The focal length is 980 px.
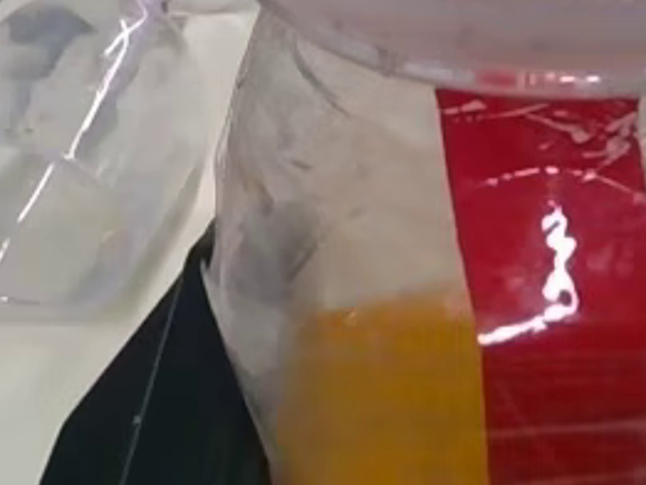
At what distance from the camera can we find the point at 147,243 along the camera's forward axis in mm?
300

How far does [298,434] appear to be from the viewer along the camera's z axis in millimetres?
64

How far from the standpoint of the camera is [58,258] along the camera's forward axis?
29.9cm

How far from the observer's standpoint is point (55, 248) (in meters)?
0.302

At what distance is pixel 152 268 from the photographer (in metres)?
0.292

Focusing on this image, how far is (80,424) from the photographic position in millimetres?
68

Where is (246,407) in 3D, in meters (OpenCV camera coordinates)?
(-0.005, 0.011, 0.066)

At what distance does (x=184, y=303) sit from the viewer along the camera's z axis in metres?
0.074

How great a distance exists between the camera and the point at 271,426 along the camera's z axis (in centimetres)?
6.5

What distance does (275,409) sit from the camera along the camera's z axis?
0.211 ft
